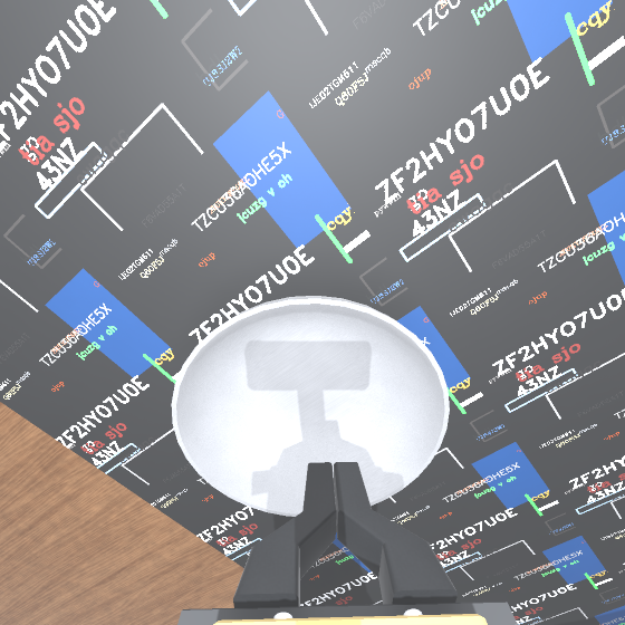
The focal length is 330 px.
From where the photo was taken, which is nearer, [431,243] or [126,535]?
[431,243]

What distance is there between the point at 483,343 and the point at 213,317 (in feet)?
0.671

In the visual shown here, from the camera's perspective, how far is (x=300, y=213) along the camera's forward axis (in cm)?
21.4

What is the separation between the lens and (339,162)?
202 mm

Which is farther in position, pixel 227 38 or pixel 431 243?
pixel 431 243

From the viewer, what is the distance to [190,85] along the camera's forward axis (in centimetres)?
18.6

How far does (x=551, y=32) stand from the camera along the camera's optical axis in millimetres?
178

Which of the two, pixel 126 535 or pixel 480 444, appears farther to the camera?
pixel 126 535

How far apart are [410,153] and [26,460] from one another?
1978mm

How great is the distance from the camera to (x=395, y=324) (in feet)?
0.612

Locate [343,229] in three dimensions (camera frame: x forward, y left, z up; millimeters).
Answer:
(219, -20, 55)

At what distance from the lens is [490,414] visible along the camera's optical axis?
0.929 feet

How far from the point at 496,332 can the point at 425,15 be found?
0.203 metres

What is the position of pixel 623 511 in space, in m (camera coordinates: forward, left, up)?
(0.336, -0.314, -0.201)

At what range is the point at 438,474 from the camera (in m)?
0.312

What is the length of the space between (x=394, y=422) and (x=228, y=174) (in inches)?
8.32

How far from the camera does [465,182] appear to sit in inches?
8.19
